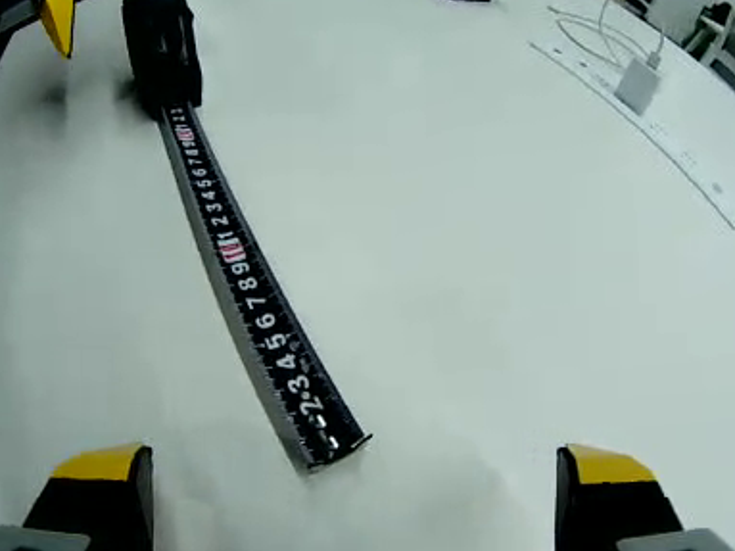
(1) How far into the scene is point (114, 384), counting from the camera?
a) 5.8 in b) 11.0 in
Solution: a
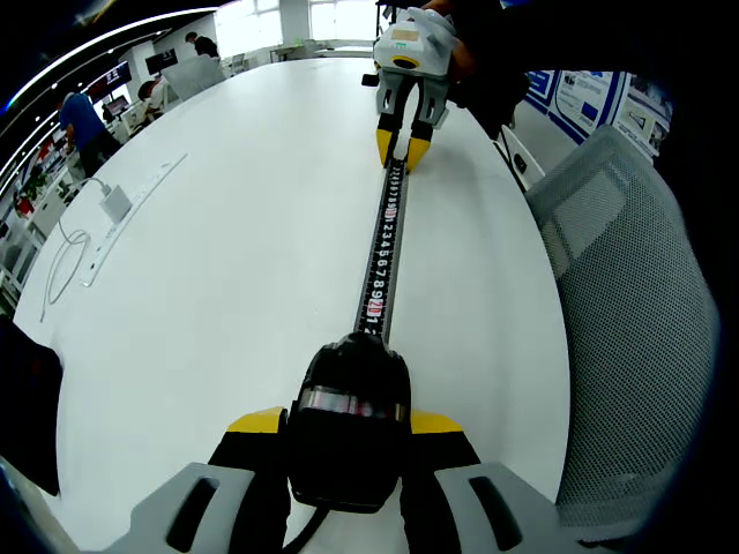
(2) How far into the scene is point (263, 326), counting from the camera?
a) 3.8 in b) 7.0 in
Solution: b
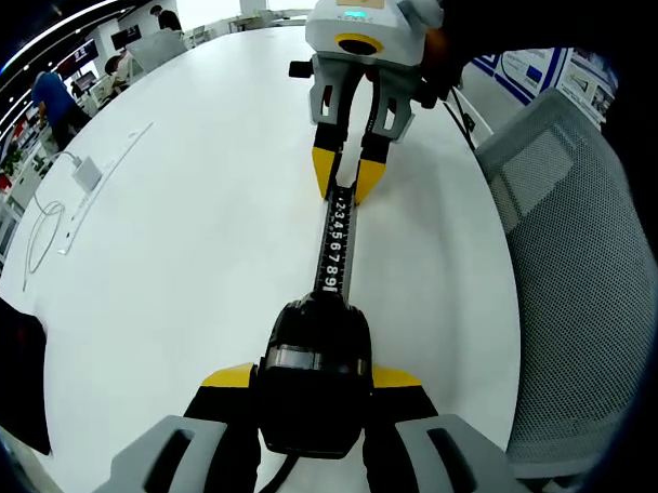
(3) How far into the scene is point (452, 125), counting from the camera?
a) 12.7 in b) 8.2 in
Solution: a
